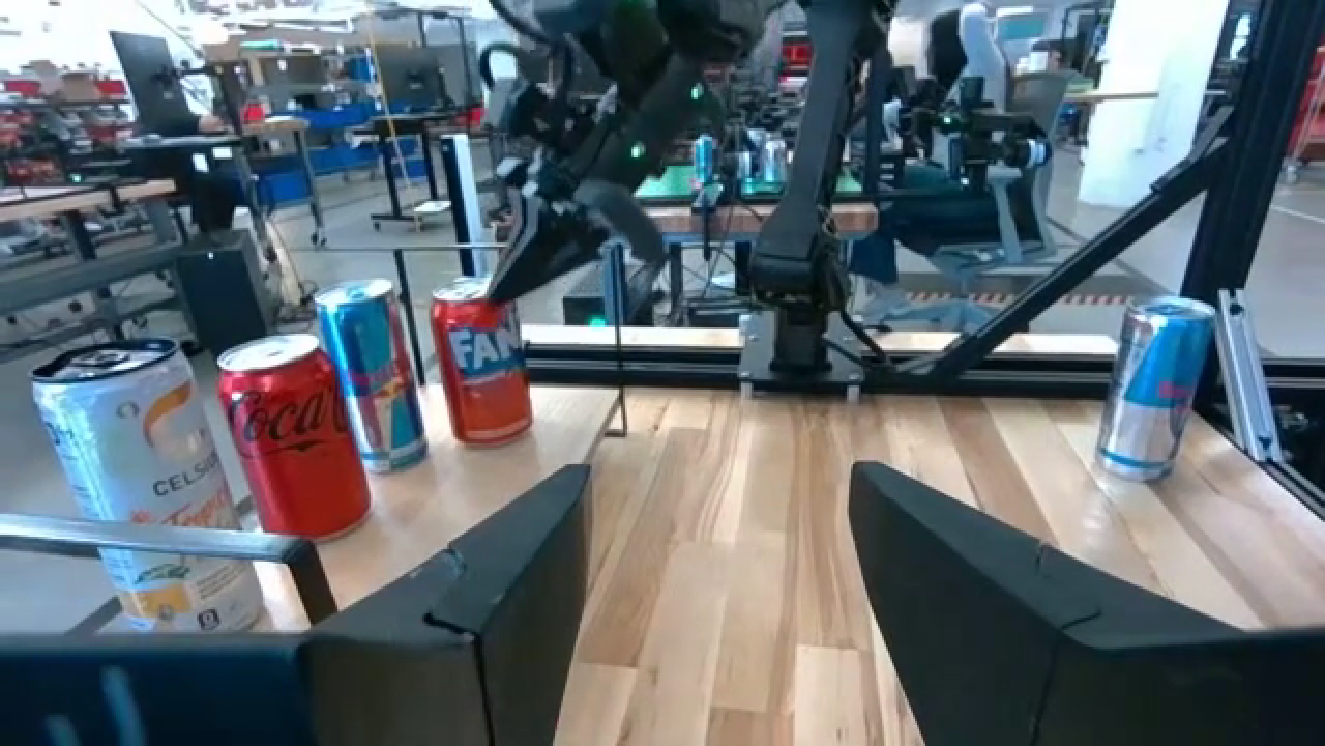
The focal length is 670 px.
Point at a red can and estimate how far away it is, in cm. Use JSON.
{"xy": [282, 403], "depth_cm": 38.3}
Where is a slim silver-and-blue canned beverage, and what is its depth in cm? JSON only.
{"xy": [357, 303], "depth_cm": 45.3}
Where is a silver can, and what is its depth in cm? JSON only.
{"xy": [112, 390], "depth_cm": 28.8}
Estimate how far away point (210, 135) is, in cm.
396.3
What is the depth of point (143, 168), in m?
3.575
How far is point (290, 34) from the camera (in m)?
4.253
